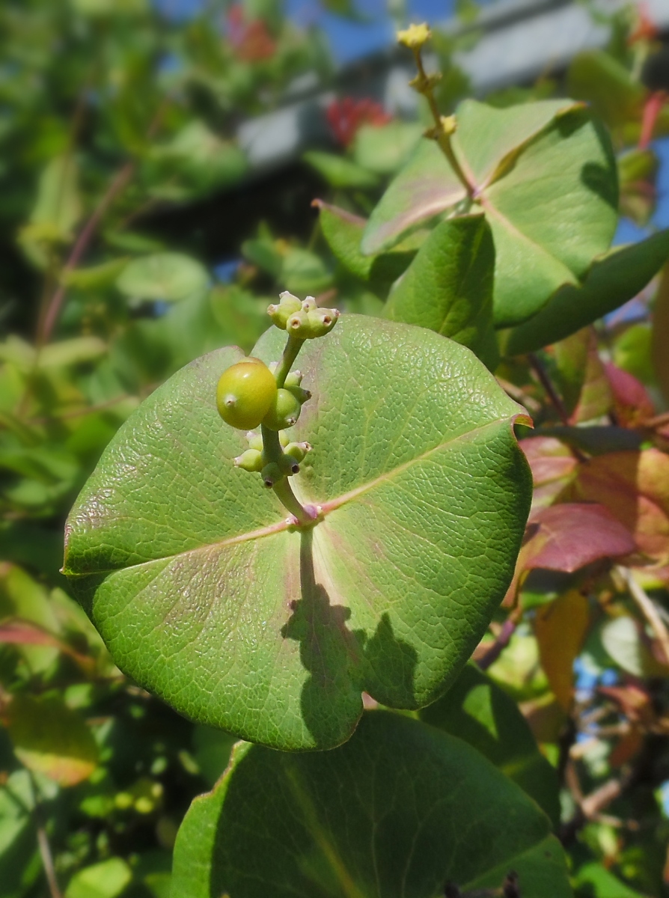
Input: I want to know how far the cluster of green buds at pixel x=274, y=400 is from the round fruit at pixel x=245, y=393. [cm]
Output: My estimate is 0.6 cm.
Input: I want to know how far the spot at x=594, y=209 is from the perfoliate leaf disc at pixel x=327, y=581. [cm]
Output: My estimate is 8.0 cm.
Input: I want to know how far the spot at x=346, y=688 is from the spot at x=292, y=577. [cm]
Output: My estimate is 1.7 cm.
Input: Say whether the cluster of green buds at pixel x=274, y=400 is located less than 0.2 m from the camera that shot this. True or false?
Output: true
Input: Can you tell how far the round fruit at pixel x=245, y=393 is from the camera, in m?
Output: 0.140 m or so.
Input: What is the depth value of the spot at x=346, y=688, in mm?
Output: Approximately 161 mm.
